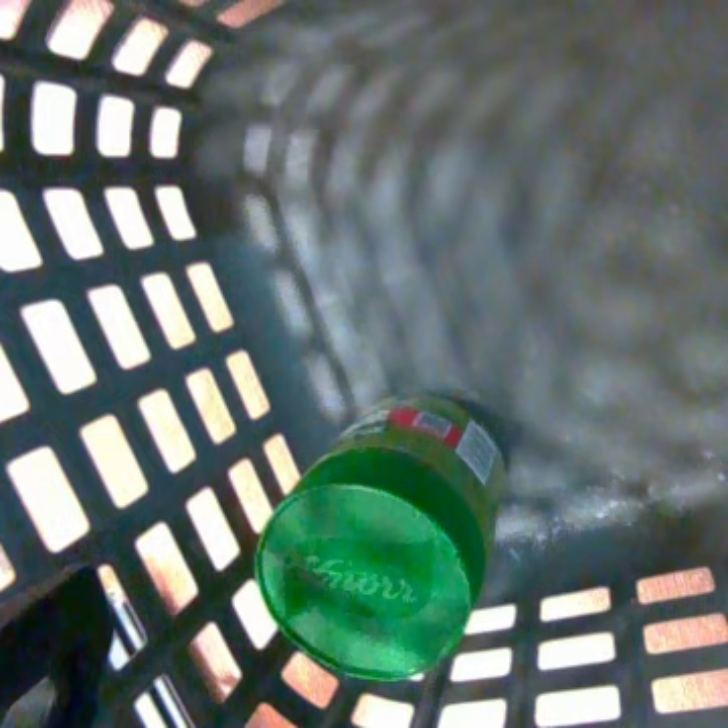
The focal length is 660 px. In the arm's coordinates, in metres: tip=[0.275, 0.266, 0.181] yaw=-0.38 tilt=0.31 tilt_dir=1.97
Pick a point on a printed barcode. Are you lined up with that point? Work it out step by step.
Printed barcode: pixel (474, 451)
Where the gripper would land: (529, 360)
Gap right in the picture ≈ -0.015 m
Gap up in the picture ≈ -0.025 m
Picture right, in the arm's axes = (cos(yaw), sin(yaw)) = (cos(-0.38), sin(-0.38)) = (0.929, -0.371)
Picture up, in the arm's axes = (-sin(yaw), cos(yaw)) = (0.371, 0.929)
Move = gap right × picture right + gap up × picture up = -0.015 × (0.929, -0.371) + (-0.025) × (0.371, 0.929) = (-0.023, -0.018) m
New position = tip + move = (0.275, 0.266) + (-0.023, -0.018) = (0.252, 0.248) m
Length of the move = √((-0.023)² + (-0.018)²) = 0.029 m
Lined up (within 0.02 m)? 0.029 ≥ 0.02, so no
